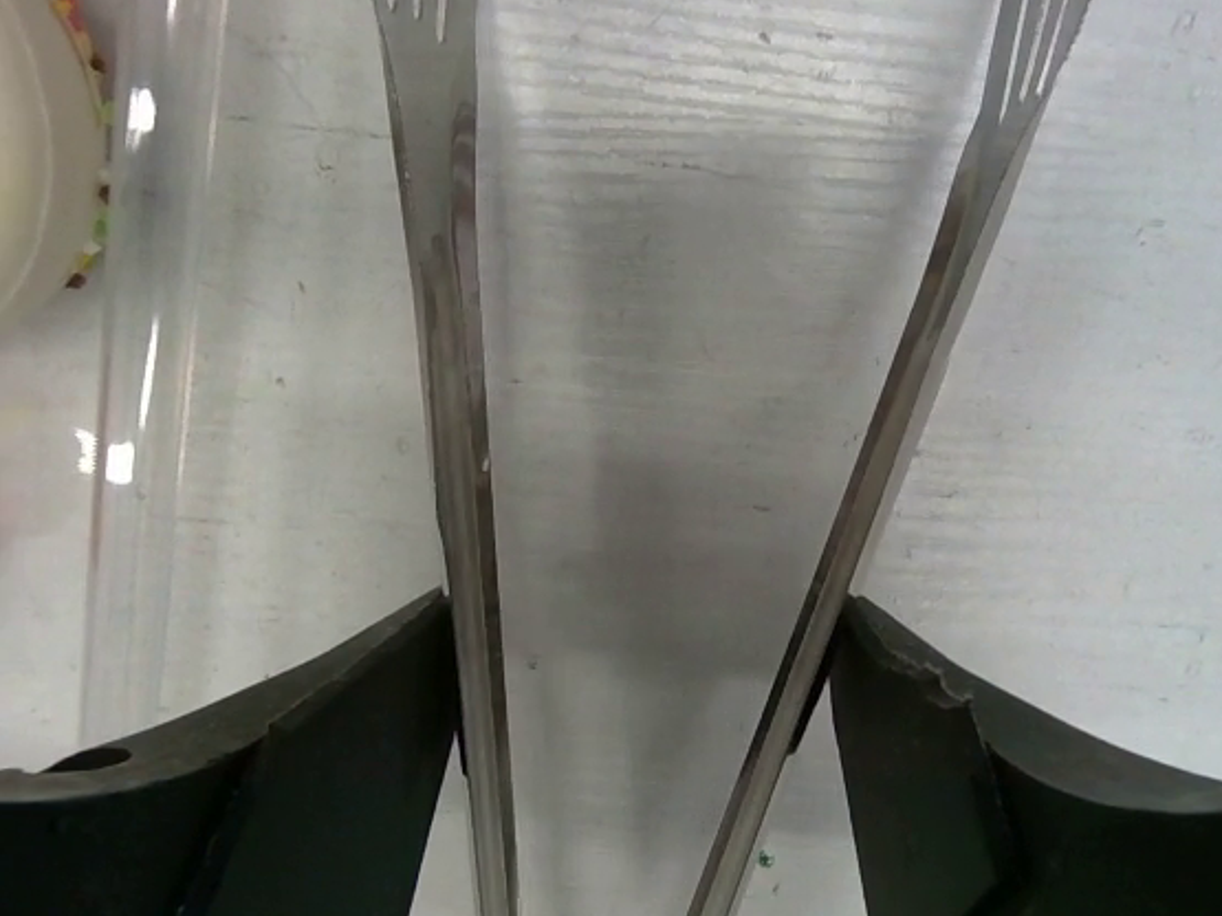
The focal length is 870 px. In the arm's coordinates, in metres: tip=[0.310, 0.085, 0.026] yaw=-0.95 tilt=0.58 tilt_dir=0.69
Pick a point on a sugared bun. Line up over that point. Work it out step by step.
Sugared bun: pixel (38, 95)
Where the gripper would land: (654, 576)
Error right in the image: about -0.080 m
Error up in the image: about 0.079 m
Image right, in the arm's axes = (cos(yaw), sin(yaw)) = (cos(-0.95), sin(-0.95)) = (0.582, -0.813)
Image up, in the arm's axes = (-sin(yaw), cos(yaw)) = (0.813, 0.582)
Move = error right * image right + error up * image up = -0.080 * (0.582, -0.813) + 0.079 * (0.813, 0.582) = (0.018, 0.111) m
Goal = tip + move = (0.310, 0.085) + (0.018, 0.111) = (0.328, 0.196) m
Length of the move = sqrt(0.018^2 + 0.111^2) = 0.112 m
Lined up already (within 0.02 m)? 0.112 >= 0.02, so no
